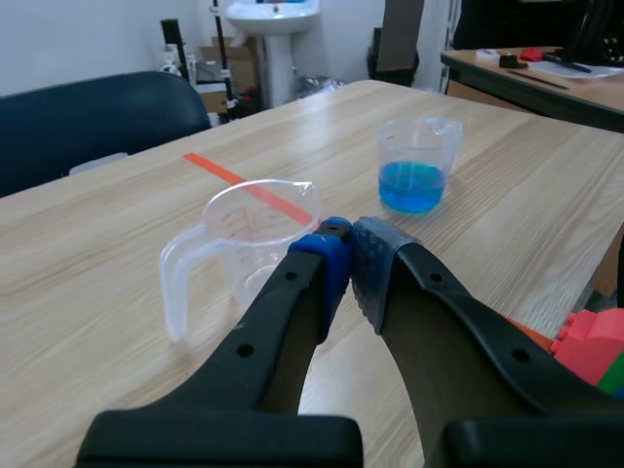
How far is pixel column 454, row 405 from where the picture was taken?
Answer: The depth is 3.1in.
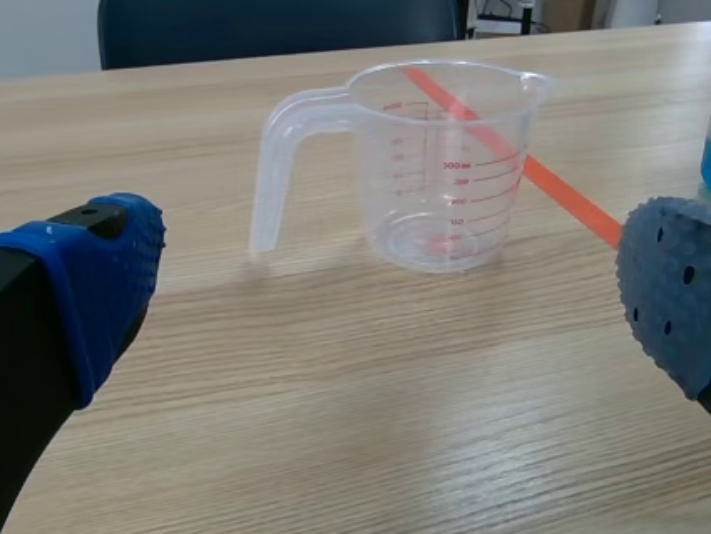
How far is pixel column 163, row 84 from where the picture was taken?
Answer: The depth is 23.7in.
